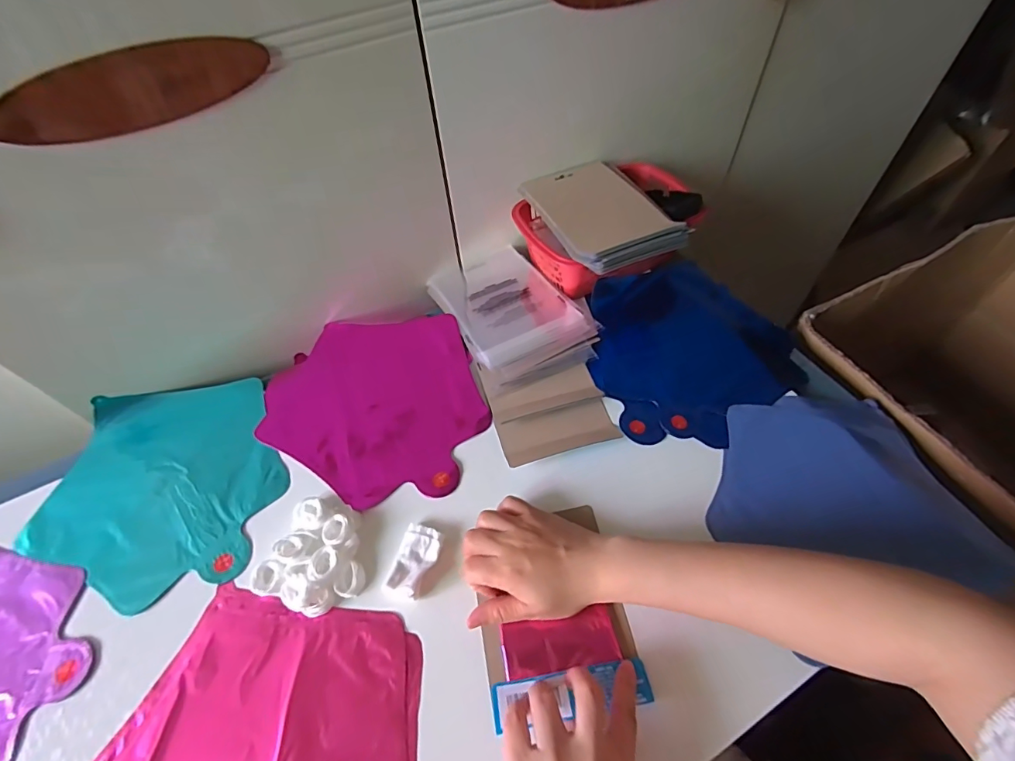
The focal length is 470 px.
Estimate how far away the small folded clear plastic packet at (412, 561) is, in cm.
39.0
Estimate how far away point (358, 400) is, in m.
0.51
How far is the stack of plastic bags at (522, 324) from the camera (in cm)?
56.1
